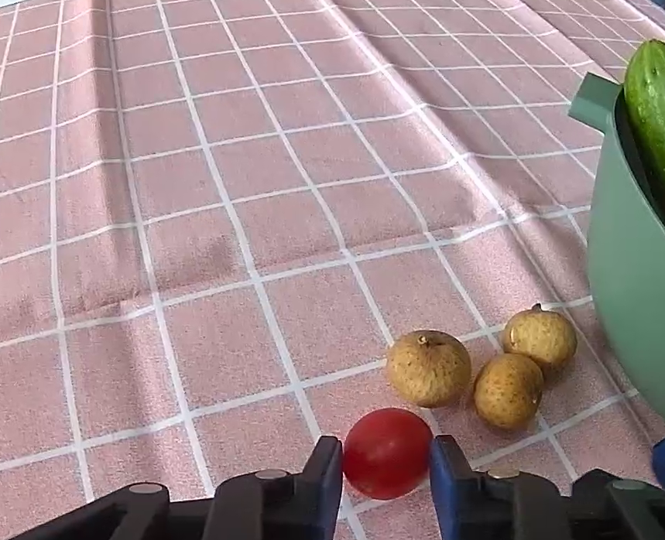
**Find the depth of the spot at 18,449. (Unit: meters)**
approximately 0.164m

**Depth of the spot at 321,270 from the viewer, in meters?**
approximately 0.225m

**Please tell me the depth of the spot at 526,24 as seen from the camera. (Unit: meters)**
approximately 0.416m

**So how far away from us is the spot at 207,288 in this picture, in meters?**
approximately 0.214m

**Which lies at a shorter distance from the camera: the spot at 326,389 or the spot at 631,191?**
the spot at 631,191

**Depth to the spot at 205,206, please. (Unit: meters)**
approximately 0.242m

